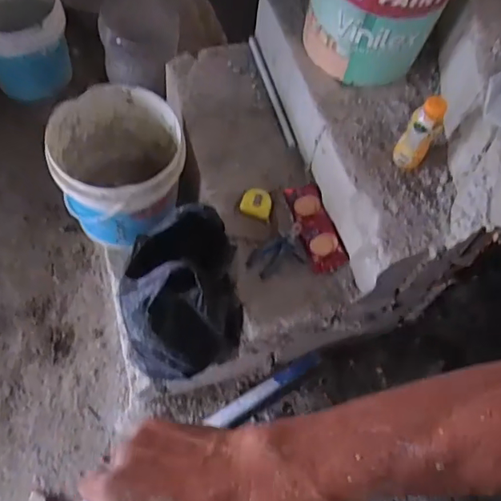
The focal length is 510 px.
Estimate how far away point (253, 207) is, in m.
1.16
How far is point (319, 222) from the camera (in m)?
1.16
